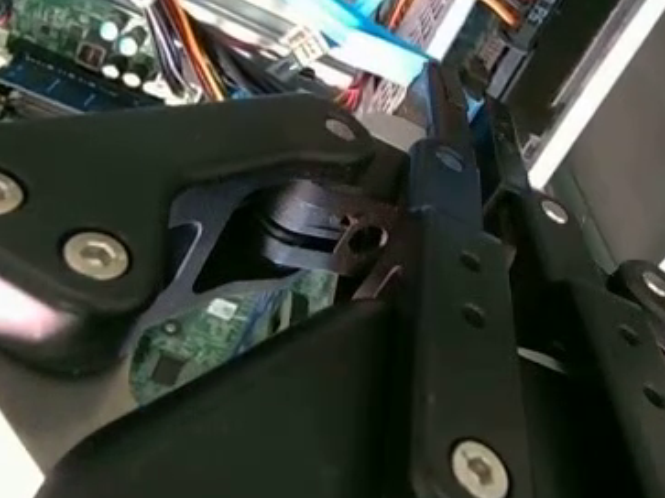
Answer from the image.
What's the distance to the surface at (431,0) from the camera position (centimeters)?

20.2 cm from the camera.

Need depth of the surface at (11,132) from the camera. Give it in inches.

About 3.2 in from the camera.

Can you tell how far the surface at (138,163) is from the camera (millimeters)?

It's about 86 mm away.

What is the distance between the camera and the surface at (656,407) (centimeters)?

Roughly 8.1 cm from the viewpoint.

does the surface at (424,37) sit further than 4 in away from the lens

Yes.

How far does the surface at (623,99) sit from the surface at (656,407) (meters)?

Approximately 0.228 m.

